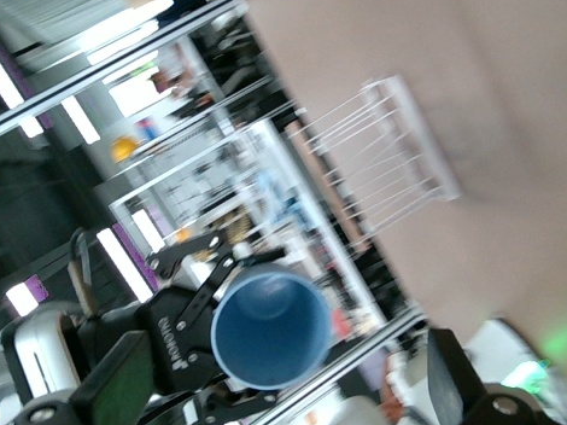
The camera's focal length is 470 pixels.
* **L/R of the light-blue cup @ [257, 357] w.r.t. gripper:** left
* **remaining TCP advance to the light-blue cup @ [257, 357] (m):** 0.139
